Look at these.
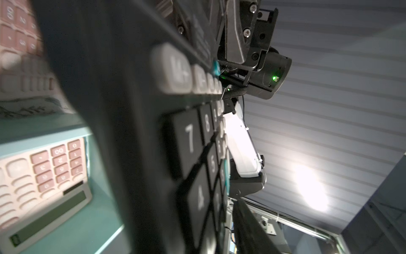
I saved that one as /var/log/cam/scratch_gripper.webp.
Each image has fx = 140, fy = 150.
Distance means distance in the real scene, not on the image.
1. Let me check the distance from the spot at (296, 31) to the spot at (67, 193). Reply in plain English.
About 80.2 cm.
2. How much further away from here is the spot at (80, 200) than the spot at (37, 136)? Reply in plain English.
15.0 cm farther.
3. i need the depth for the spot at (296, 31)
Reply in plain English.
It's roughly 53.9 cm from the lens.
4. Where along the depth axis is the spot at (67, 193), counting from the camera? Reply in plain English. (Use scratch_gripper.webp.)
Looks like 26.1 cm.
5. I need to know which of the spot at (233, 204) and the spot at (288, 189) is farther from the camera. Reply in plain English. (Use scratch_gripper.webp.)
My answer is the spot at (288, 189).
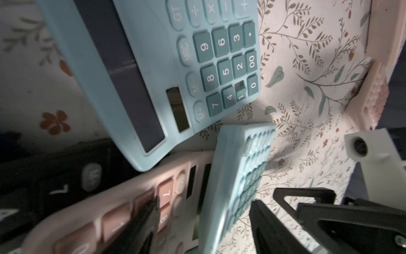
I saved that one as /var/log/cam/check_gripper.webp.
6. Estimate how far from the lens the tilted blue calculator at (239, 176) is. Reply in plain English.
Its depth is about 12.3 cm.
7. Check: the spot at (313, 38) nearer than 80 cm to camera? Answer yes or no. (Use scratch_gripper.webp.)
yes
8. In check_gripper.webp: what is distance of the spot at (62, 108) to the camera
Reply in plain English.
I'd say 9.8 cm.
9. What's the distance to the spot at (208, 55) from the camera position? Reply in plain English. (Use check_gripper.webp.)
About 10.9 cm.
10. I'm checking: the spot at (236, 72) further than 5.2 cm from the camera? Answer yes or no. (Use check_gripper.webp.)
yes
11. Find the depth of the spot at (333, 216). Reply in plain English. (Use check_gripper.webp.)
I'd estimate 11.6 cm.
